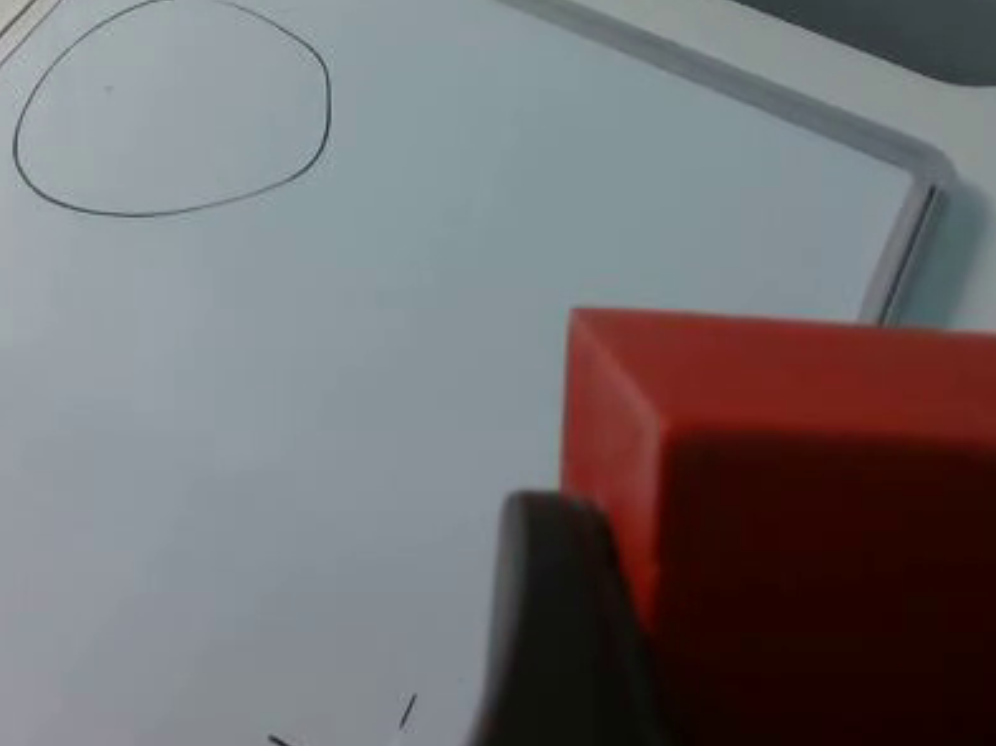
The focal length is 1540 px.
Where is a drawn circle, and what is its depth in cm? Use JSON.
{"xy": [170, 107], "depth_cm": 65.2}
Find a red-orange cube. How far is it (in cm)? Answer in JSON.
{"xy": [896, 514], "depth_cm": 9.5}
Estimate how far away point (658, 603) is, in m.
0.10
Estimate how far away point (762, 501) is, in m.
0.10
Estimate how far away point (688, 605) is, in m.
0.10
